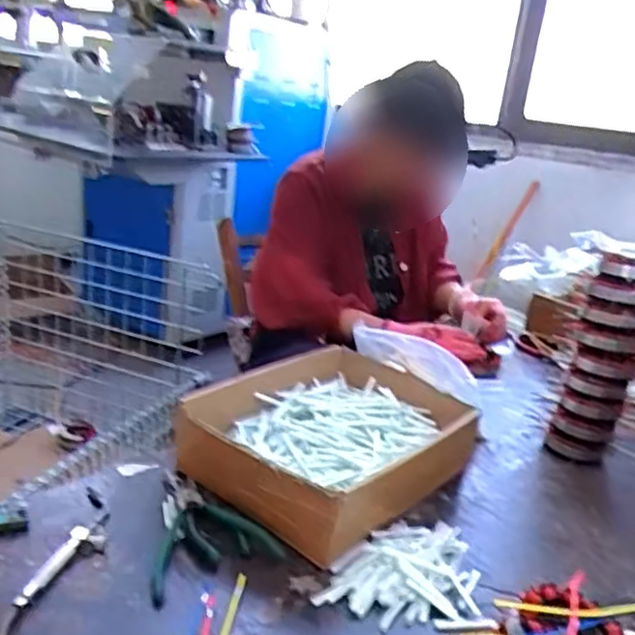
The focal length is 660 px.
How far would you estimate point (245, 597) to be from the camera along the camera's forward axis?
60.5 cm

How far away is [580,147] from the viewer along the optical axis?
6.571ft

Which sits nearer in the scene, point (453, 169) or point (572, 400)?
point (572, 400)

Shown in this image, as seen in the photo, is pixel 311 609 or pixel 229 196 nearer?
pixel 311 609

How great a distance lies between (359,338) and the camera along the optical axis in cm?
96.5

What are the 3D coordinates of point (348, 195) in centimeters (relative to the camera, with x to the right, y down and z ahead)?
(5.9, -22.8, 123.2)

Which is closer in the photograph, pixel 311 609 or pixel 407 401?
pixel 311 609

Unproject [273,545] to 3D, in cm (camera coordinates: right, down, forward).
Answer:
(-4.4, 22.6, 65.8)

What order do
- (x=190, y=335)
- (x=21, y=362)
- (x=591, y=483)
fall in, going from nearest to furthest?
(x=591, y=483), (x=190, y=335), (x=21, y=362)

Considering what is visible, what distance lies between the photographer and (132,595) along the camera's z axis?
23.52 inches

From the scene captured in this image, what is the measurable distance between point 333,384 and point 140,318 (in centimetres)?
79.6

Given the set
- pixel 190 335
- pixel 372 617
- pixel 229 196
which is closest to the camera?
pixel 372 617

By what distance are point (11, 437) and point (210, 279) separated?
26.51 inches

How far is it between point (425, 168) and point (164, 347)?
0.777 m

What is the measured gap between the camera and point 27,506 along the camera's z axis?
0.696 m

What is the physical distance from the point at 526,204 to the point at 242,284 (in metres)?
0.988

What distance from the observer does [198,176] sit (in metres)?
2.264

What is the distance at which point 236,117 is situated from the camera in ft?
8.677

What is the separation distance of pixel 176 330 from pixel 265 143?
1.094 meters

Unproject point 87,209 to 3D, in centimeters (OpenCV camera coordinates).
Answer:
(-80.9, -38.0, 233.3)

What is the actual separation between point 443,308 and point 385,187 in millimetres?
331

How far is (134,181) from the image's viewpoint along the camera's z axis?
222.0 cm

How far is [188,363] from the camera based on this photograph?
1590 mm
